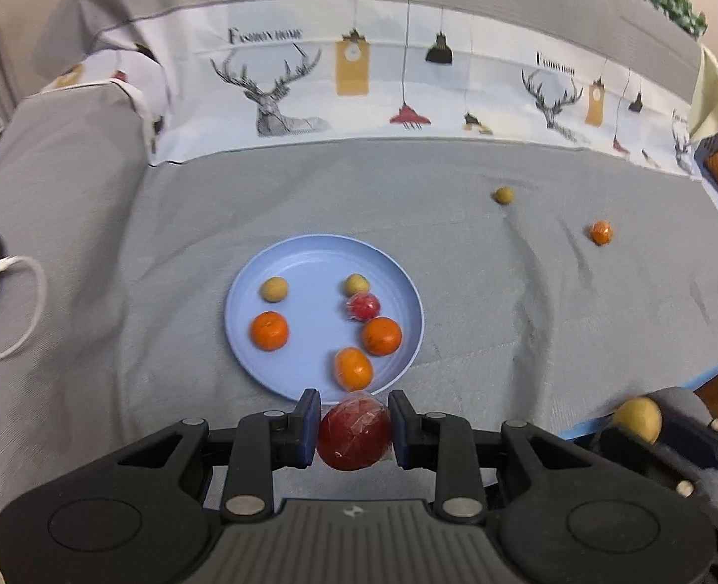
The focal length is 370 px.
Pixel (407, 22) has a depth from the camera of 21 inches.
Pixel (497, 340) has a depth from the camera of 15 inches.
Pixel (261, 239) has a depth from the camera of 17 inches.
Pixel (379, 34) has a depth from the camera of 21 inches.
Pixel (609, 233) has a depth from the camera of 20 inches.
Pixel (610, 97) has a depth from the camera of 27 inches.
